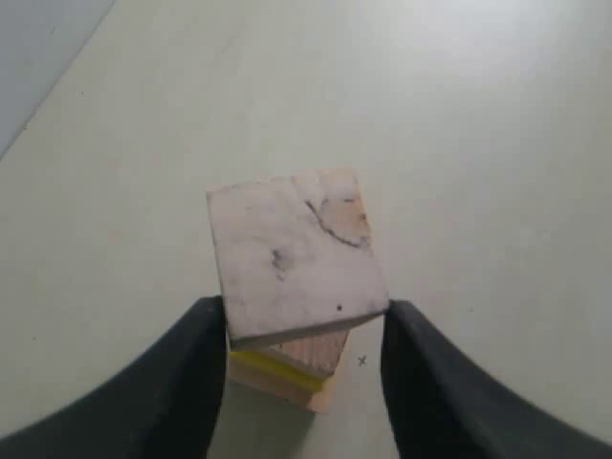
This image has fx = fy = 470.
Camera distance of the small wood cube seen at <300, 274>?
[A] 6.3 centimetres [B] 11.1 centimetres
B

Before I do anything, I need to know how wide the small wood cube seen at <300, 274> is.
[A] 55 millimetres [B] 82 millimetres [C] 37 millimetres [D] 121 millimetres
C

